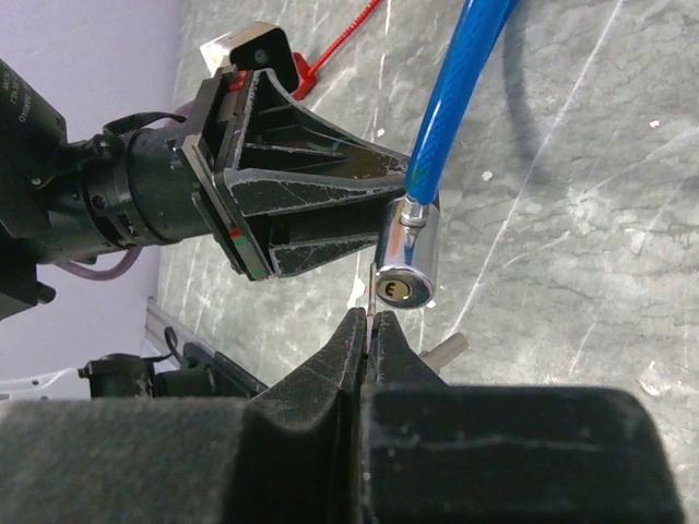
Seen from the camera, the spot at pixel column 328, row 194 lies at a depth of 19.7 cm.
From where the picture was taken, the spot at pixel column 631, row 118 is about 22.3 cm away.
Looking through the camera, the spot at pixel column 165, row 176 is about 22.5 cm away.
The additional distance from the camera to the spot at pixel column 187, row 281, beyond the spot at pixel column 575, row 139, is 45.0 cm.
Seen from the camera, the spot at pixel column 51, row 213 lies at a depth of 23.5 cm.
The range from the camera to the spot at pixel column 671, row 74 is 20.9 cm.
